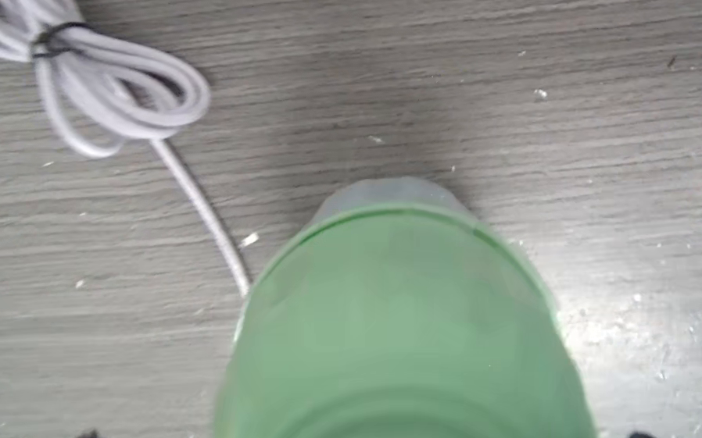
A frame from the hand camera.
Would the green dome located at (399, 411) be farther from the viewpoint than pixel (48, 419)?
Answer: nope
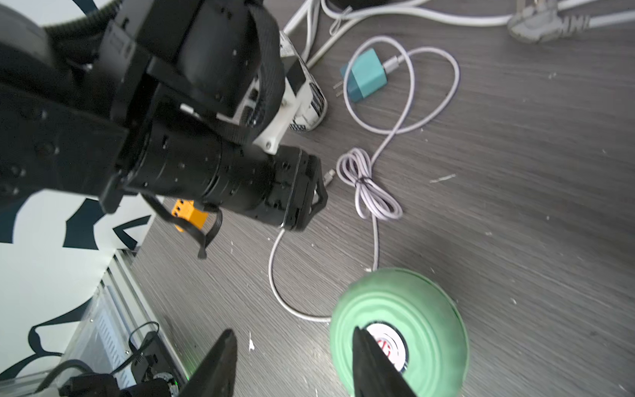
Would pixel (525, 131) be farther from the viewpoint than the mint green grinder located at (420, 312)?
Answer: yep
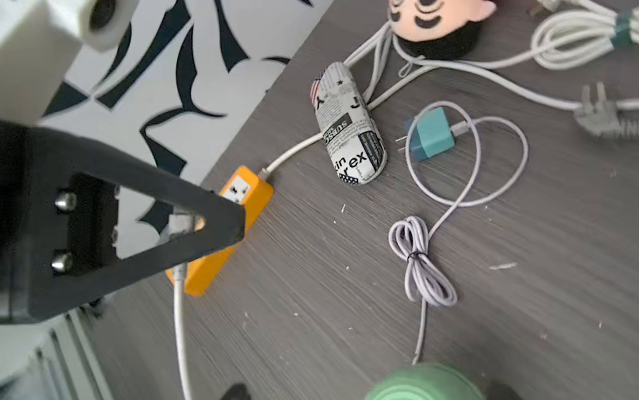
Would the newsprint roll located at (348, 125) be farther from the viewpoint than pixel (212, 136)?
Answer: nope
